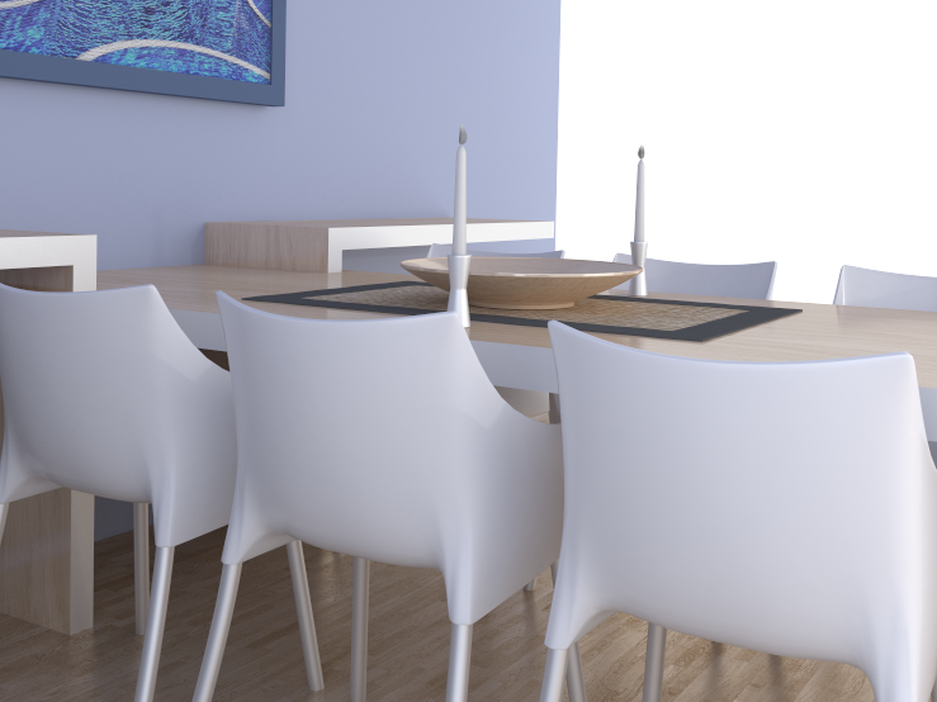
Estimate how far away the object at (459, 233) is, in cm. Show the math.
Edge pixels: (462, 127), (462, 324)
Actual size ≈ 33.6 cm
Apparent size = 324 - 127 = 197 px
Focal length ≈ 1120 px
Distance = focal length × actual size / apparent size = 1120 × 33.6 / 197 = 191.0 cm
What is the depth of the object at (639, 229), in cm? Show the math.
Edge pixels: (638, 150), (638, 296)
Actual size ≈ 33.3 cm
Apparent size = 296 - 150 = 146 px
Distance = focal length × actual size / apparent size = 1120 × 33.3 / 146 = 255.5 cm
